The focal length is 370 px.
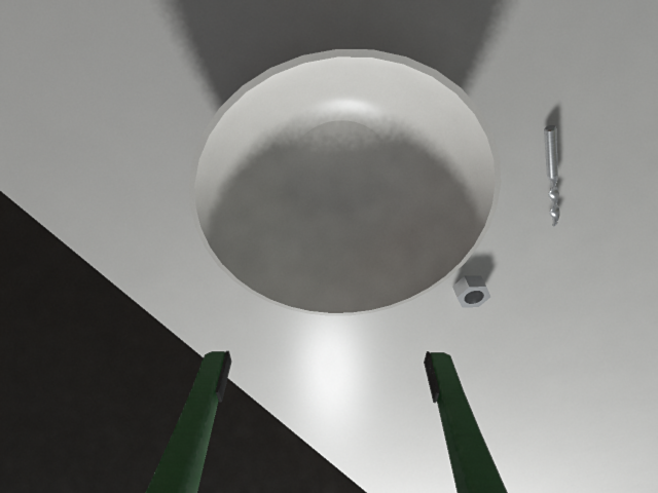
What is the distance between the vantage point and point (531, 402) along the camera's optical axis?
46.4cm

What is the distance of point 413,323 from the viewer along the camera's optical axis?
14.11 inches

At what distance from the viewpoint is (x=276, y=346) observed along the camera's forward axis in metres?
0.375

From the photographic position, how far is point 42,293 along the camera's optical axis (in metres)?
0.553

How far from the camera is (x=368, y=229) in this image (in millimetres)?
273

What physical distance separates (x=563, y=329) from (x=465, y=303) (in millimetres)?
132

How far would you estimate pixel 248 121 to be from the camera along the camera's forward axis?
20.2 cm

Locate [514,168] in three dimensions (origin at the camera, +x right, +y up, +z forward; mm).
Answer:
(129, 54, 257)

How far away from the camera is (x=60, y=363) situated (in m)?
0.539

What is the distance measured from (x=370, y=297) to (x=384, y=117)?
0.394 feet

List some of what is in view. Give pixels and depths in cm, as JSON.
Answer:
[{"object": "bowl", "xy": [344, 182], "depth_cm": 25.4}, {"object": "nut", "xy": [474, 296], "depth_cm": 32.8}]

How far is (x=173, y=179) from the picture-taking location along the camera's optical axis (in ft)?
0.829

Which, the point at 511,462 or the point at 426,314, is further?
the point at 511,462

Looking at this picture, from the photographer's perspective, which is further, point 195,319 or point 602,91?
point 195,319

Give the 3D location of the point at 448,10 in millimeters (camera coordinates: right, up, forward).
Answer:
(63, 125, 196)

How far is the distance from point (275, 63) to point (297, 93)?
25 millimetres

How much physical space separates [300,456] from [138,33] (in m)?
1.117

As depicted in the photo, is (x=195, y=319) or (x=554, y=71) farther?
(x=195, y=319)
